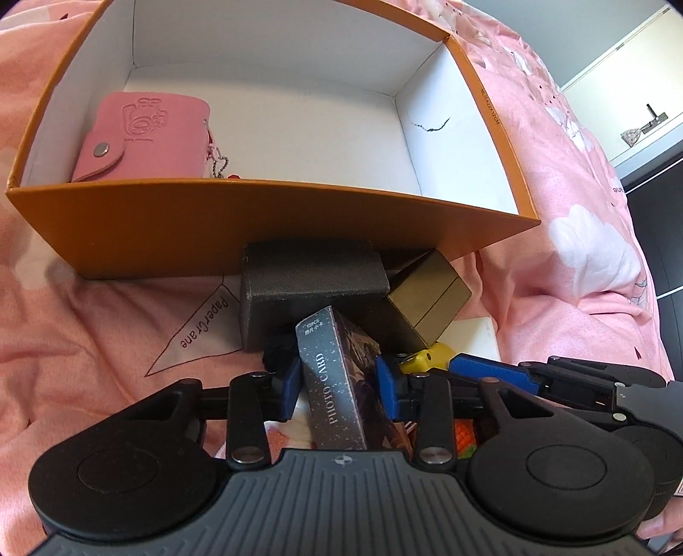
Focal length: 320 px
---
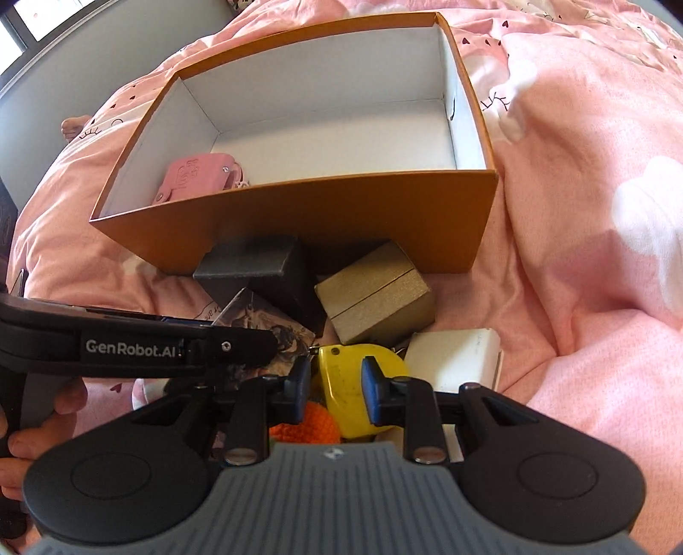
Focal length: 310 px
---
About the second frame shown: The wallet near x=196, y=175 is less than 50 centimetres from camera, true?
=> Yes.
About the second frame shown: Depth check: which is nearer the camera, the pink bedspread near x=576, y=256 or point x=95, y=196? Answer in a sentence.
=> It looks like the pink bedspread near x=576, y=256 is nearer.
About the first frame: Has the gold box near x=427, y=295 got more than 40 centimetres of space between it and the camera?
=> No.
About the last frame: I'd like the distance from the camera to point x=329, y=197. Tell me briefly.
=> 16.6 centimetres.
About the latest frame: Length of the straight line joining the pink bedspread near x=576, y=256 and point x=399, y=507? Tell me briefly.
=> Somewhere around 19.0 centimetres.
